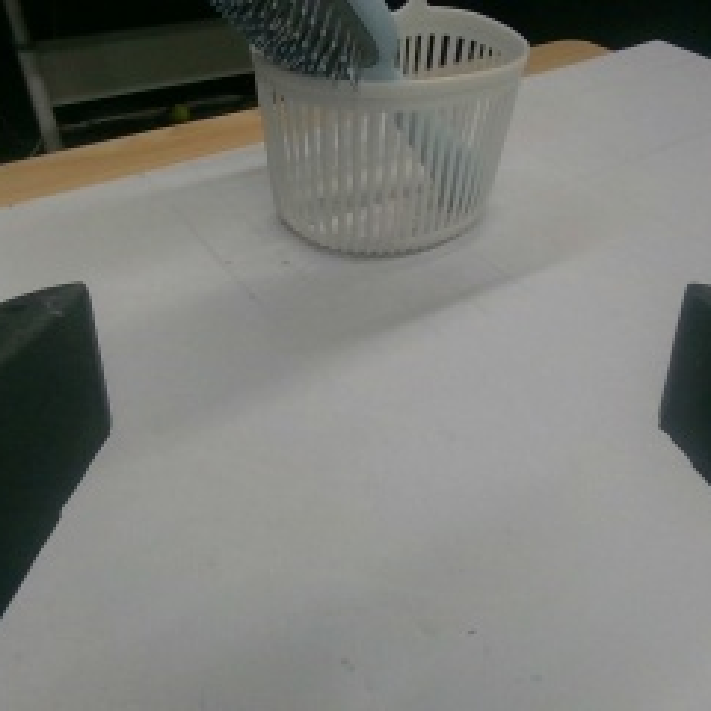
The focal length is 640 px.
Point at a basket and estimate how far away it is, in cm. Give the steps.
Position in the image: (380, 146)
Opposite edges: (267, 145), (508, 113)
Size in pixels = √((508 − 267)² + (145 − 113)²) = 243 px
True size ≈ 12.1 cm
Depth = focal length × true size ÷ size in pixels = 640 × 12.1 ÷ 243 = 31.9 cm
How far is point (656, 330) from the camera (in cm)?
30.5
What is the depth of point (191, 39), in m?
1.55
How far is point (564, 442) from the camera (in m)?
0.25
